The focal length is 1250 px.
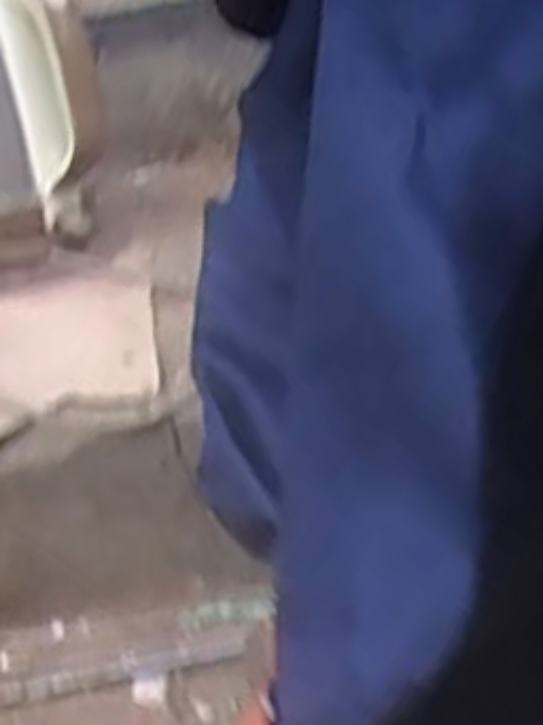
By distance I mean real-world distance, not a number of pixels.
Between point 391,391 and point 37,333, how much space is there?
0.69m

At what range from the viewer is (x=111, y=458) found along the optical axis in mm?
824

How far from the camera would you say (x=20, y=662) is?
82.2cm

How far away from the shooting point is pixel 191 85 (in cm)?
130.5

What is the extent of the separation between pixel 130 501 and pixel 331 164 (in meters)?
0.58

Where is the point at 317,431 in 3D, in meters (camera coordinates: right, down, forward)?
(0.011, 0.017, 0.297)

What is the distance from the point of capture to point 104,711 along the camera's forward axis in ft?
2.53

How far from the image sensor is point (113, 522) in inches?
33.13

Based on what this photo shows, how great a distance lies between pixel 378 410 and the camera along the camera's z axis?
0.907ft

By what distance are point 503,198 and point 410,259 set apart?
9.5cm

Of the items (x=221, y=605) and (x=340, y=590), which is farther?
(x=221, y=605)

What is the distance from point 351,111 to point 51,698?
59.3 centimetres

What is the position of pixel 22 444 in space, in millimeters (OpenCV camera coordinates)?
(-164, 54, 816)

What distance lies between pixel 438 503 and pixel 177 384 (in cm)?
60.6

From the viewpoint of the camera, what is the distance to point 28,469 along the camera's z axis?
820mm

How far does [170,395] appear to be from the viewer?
0.84 meters

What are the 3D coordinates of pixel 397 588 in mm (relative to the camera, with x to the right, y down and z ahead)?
(27, 48, 266)

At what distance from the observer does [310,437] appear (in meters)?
0.30
